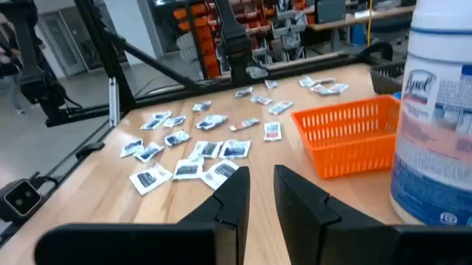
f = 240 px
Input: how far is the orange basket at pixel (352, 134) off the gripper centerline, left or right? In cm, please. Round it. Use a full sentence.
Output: Measured left/right from the fingertips, the orange basket sits 18 centimetres right.
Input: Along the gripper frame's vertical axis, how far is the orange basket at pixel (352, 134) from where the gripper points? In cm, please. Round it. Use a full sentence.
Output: The up/down offset of the orange basket at pixel (352, 134) from the tool axis, in the tool frame, is 8 centimetres down.
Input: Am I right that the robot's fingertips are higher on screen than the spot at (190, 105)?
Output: No.
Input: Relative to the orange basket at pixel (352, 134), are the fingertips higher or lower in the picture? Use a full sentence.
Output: In the picture, the fingertips appear lower than the orange basket at pixel (352, 134).
